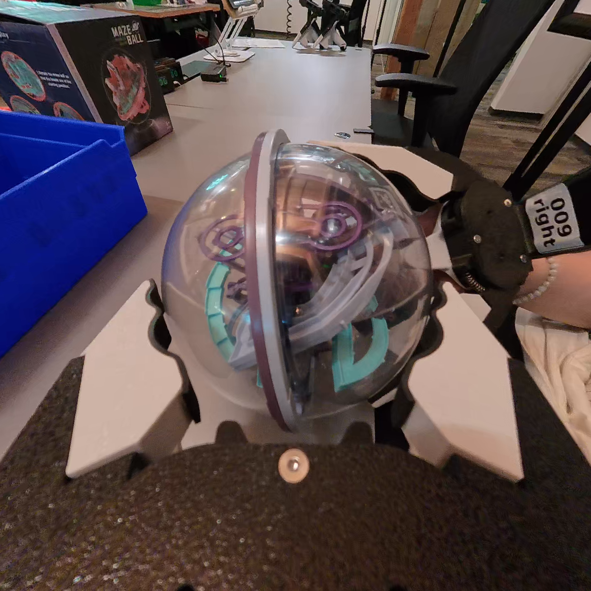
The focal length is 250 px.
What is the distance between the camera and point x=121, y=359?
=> 3.1 inches
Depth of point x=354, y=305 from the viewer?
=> 3.8 inches
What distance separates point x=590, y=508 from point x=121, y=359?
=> 4.6 inches
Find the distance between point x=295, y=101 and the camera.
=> 27.2 inches
